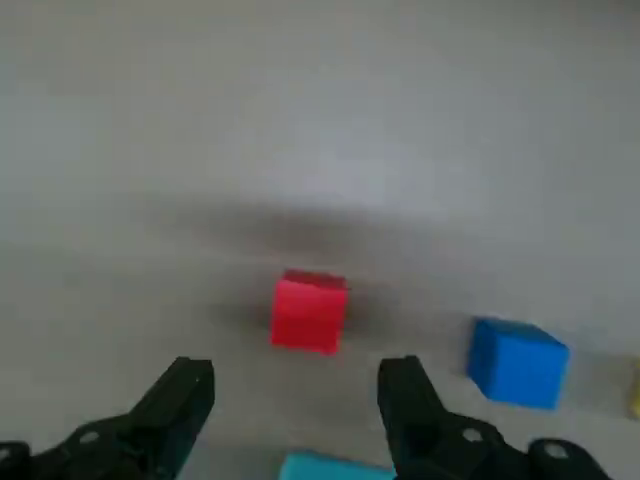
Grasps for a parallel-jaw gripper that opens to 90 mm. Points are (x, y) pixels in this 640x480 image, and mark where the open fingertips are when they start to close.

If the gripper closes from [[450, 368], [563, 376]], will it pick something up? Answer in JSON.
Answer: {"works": true}

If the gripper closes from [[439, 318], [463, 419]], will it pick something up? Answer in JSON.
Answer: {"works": false, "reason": "slips"}

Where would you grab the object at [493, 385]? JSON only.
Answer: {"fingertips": [[494, 304], [516, 406]]}

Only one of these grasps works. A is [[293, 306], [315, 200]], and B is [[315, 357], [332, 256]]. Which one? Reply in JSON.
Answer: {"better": "B", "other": "finger_hits_object"}

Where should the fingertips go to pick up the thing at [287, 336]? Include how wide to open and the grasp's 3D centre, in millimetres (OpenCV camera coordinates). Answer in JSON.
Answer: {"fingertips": [[264, 299], [354, 313]], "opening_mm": 72, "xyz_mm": [-10, 48, 304]}

